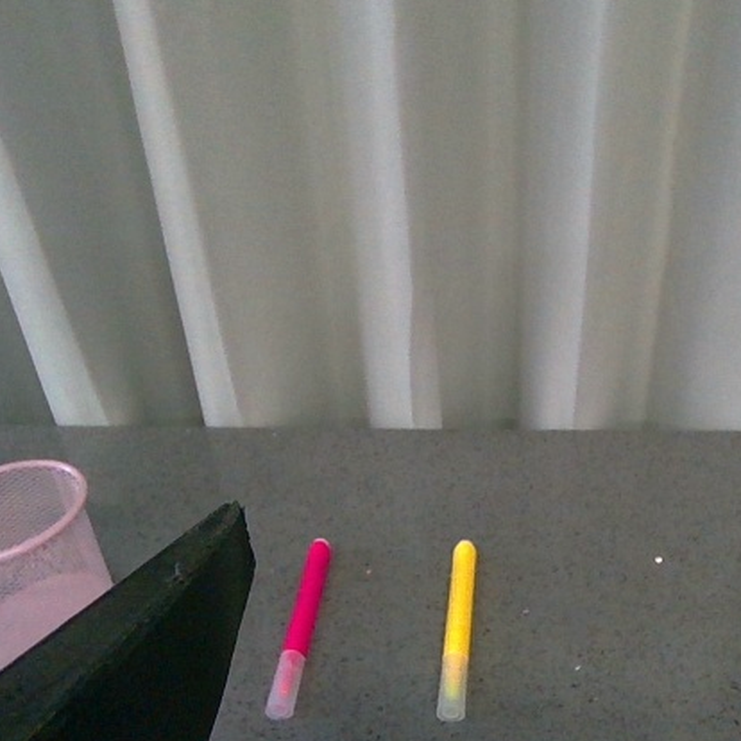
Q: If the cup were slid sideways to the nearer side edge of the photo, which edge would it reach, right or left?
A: left
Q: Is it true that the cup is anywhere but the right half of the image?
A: yes
